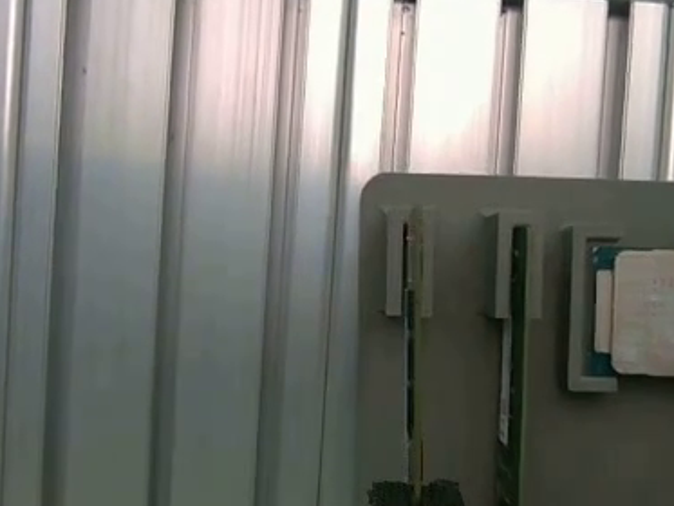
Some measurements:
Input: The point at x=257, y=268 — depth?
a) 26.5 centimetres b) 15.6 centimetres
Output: a)
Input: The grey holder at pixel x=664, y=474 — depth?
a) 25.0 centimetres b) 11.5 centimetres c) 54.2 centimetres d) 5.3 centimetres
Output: a)
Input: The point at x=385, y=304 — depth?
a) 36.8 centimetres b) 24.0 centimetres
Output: b)
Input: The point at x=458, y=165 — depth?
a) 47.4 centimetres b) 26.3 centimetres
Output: b)
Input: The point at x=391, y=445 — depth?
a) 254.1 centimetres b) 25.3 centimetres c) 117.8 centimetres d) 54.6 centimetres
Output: b)
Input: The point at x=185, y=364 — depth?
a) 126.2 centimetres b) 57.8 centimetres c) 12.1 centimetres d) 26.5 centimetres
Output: d)
